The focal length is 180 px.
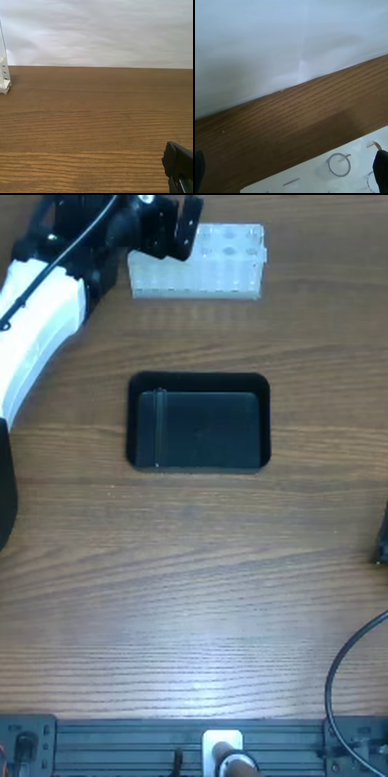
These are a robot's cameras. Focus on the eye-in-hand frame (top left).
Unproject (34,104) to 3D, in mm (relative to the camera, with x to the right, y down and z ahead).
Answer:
(-150, 20, 412)

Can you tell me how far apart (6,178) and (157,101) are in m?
0.385

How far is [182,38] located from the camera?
617 millimetres

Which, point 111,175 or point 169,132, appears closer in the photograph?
point 111,175

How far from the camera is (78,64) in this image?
2.048ft

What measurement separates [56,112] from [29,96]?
0.101 m

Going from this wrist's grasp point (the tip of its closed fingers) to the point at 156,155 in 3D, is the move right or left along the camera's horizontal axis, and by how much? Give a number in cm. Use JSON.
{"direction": "right", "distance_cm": 11.5}

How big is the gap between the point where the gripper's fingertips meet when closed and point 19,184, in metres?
0.201

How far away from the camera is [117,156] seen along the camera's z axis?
30.8cm

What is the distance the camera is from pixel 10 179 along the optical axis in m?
0.247

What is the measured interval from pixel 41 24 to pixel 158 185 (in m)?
0.520

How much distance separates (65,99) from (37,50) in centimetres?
24.4

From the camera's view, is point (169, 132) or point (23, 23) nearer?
point (169, 132)

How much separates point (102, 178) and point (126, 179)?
37 millimetres

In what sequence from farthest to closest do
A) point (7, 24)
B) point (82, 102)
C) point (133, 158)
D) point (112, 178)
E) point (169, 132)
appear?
point (7, 24) > point (82, 102) > point (169, 132) > point (133, 158) > point (112, 178)

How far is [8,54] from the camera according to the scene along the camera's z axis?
567 mm

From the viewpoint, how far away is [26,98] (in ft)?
1.412

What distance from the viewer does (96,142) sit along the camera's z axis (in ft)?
1.078

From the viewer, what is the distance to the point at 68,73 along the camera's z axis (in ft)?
1.874

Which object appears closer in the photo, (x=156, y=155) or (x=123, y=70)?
(x=156, y=155)

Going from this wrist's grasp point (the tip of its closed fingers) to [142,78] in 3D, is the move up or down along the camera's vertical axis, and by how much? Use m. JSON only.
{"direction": "up", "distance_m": 0.091}

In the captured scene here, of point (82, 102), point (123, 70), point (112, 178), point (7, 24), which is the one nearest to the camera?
point (112, 178)

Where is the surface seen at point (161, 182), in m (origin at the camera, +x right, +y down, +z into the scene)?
(0.098, 0.130, 0.276)

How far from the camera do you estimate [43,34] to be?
554 millimetres

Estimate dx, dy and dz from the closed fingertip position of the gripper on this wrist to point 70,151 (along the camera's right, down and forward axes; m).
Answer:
(-0.037, 0.065, 0.206)

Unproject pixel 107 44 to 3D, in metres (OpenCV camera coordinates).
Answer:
(0.037, -0.176, 0.601)

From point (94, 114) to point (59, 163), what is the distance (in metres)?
0.147
